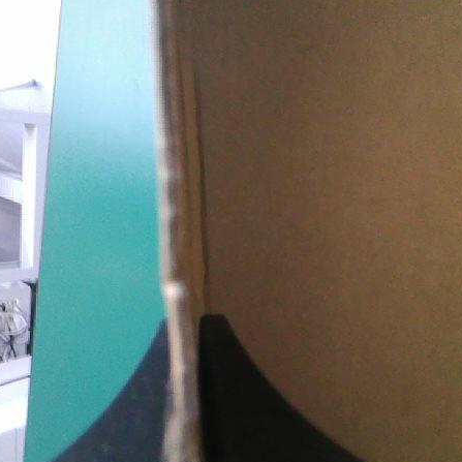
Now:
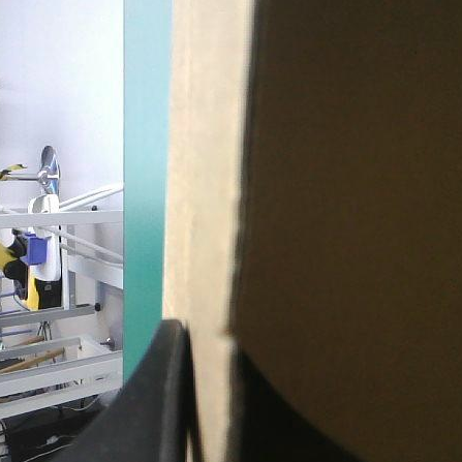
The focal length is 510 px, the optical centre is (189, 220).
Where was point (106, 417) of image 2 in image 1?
on the gripper
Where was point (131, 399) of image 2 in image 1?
on the gripper
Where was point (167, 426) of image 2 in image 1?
on the gripper
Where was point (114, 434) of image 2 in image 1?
on the gripper
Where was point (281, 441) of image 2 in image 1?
on the gripper
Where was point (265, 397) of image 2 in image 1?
on the gripper
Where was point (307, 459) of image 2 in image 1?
on the gripper
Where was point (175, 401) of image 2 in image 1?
on the gripper
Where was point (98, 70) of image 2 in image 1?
out of view
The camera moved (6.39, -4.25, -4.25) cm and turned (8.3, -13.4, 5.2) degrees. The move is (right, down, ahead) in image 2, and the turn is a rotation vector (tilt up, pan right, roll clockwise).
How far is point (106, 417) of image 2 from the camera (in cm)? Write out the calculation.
Same point in image 1: it moves with the camera, so can't triangulate
Depth ≈ 7.8 cm
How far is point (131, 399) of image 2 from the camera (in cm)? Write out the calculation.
Same point in image 1: it moves with the camera, so can't triangulate
Depth ≈ 8.2 cm
